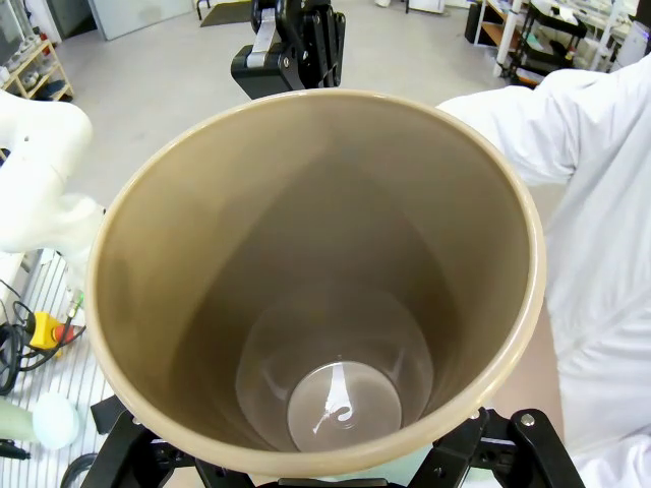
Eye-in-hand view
The point at (168, 463) and the point at (106, 49): distance? Use centimeters. Leave out the unit. -> 418
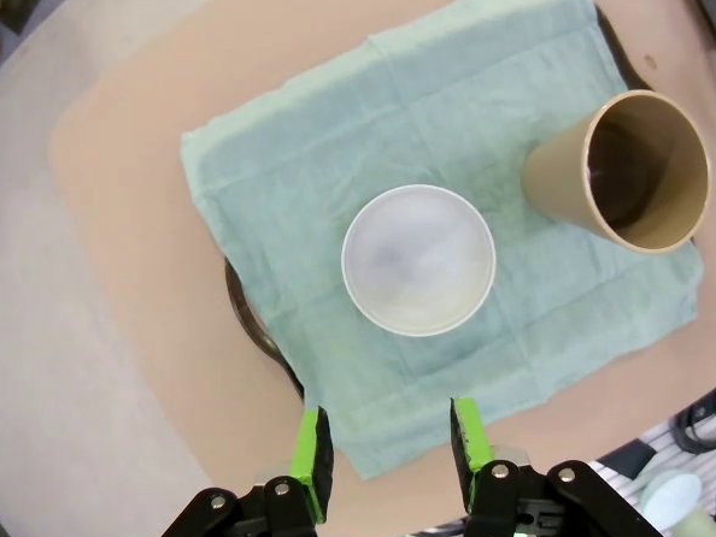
The white bowl located at (417, 260) and the point at (664, 48): distance? Use centimeters. Leave out the unit. -> 36
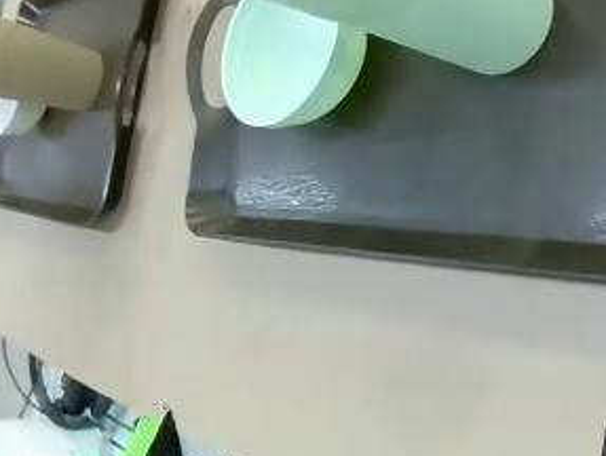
The small matte mint green bowl located at (292, 66) and the point at (275, 136): distance? Use centimeters. Leave out the unit. -> 8
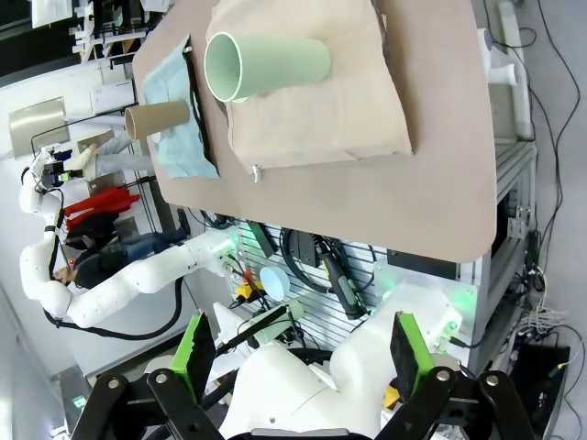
The beige mat located at (321, 102) and the point at (69, 44): distance? Use centimeters. Leave out the unit. -> 427
